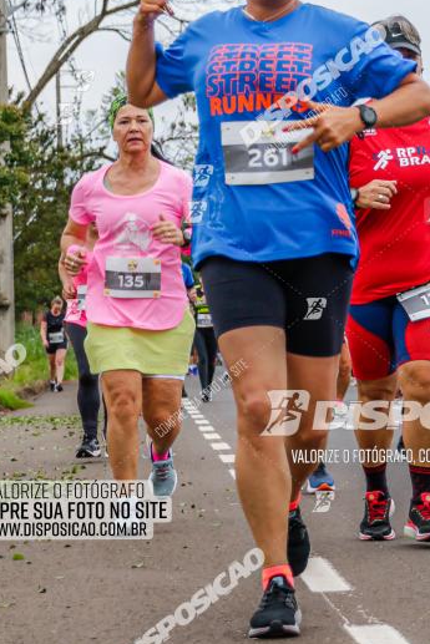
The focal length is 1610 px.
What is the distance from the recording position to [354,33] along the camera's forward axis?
540 centimetres

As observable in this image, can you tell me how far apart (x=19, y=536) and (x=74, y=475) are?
246 centimetres

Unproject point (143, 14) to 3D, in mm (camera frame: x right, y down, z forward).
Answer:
(-238, -1029, 5363)

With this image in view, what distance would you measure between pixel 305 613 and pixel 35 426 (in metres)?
11.1

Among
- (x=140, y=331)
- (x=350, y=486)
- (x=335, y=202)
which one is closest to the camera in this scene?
(x=335, y=202)

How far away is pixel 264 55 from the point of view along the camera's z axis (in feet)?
17.3

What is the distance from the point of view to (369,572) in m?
6.29

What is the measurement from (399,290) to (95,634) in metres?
2.62

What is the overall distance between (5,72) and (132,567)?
24645mm

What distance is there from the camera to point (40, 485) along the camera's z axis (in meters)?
9.21

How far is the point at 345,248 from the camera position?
17.6 feet

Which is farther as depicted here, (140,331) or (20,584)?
(140,331)

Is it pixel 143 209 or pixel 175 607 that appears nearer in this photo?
pixel 175 607

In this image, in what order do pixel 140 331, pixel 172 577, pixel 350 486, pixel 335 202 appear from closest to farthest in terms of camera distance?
pixel 335 202
pixel 172 577
pixel 140 331
pixel 350 486

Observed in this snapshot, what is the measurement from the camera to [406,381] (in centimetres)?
714

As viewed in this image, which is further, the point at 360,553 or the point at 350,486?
the point at 350,486

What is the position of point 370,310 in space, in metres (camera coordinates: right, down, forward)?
(0.71, -0.05, 7.37)

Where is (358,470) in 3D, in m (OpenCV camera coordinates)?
(0.98, 1.01, 11.05)

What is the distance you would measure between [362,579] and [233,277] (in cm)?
148

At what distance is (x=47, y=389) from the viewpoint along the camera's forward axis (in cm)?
2902

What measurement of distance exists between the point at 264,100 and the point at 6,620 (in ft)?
6.43

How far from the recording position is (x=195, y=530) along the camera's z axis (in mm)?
7808

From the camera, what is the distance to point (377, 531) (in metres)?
7.28
